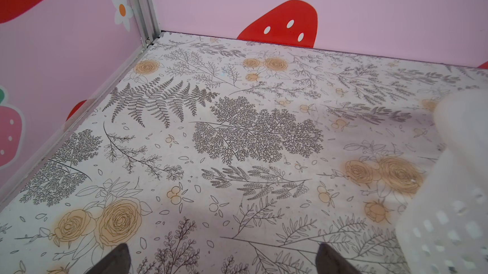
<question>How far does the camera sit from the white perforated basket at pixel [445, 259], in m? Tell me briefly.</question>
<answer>Roughly 0.112 meters.</answer>
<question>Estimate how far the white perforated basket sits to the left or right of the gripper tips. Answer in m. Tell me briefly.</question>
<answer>0.133 meters to the right, approximately.</answer>
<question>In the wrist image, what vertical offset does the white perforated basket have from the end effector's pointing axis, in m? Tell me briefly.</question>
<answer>About 0.019 meters down.</answer>
